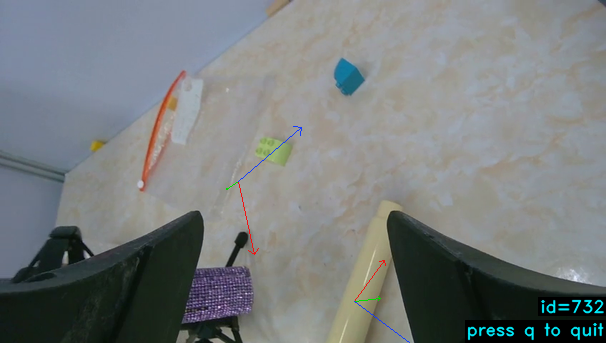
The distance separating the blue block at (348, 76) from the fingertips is 30.1 centimetres.
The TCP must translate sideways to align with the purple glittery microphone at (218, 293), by 5.8 centimetres to the left.
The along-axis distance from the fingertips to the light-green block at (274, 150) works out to 23.3 centimetres.
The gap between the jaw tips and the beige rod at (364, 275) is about 18.7 centimetres.
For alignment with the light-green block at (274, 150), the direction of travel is left.
